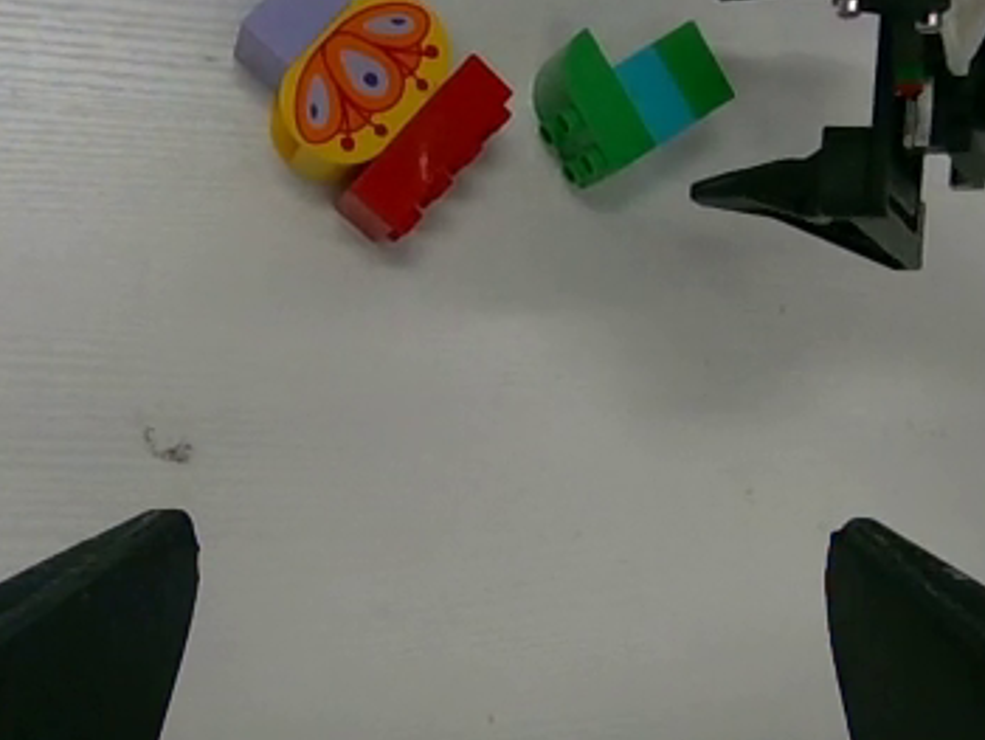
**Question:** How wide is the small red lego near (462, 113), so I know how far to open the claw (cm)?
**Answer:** 2.1 centimetres

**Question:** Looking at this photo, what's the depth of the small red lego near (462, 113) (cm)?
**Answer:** 35.7 centimetres

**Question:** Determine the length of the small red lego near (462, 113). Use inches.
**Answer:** 2.6 inches

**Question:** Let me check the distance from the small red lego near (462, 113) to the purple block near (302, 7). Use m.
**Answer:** 0.059 metres

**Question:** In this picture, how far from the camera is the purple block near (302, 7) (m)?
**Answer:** 0.339 metres

